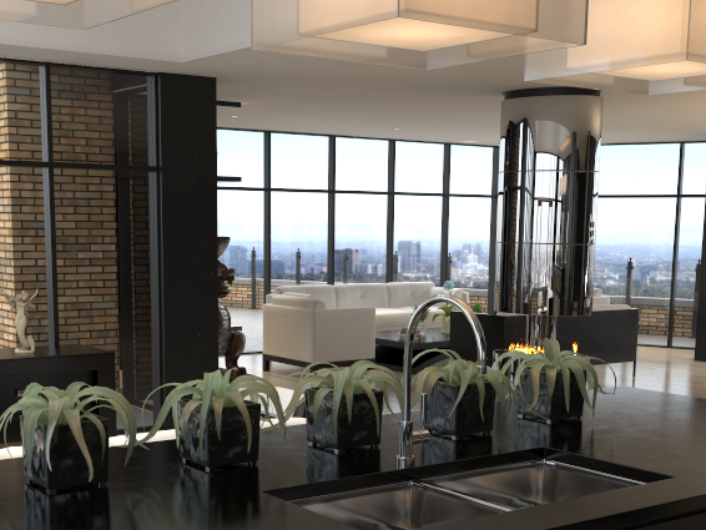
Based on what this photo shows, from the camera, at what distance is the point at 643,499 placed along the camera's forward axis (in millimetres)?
2324

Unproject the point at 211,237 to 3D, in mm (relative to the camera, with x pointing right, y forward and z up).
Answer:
(-1121, 8809, 210)

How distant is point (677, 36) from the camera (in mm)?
2802

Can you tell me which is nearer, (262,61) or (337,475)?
(337,475)

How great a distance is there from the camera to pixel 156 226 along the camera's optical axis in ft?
28.2

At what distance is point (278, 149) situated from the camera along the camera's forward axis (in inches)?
551

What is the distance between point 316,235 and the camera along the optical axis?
1439 cm

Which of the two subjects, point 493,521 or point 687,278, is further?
point 687,278

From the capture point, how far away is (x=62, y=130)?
8162 millimetres

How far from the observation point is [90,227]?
8.31m

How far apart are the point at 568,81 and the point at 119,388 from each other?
19.4 feet

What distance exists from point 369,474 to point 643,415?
1.20 meters

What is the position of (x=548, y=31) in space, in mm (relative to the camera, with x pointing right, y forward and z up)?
(422, 2488, 498)

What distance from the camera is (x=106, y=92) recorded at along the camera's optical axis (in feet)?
27.4

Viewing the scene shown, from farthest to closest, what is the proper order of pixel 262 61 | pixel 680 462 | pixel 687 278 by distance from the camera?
pixel 687 278
pixel 262 61
pixel 680 462

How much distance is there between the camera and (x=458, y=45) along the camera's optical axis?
9.12 feet

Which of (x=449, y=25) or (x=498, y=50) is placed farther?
(x=498, y=50)

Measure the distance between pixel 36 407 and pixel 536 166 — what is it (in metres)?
7.29

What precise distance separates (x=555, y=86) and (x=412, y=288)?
6.08 meters

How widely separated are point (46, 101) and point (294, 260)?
644 cm

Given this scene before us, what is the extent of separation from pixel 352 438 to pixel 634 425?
921mm

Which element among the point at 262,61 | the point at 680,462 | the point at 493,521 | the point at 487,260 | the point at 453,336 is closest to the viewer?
the point at 493,521

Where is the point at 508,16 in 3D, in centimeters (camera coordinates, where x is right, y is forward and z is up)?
(33, 241, 51)
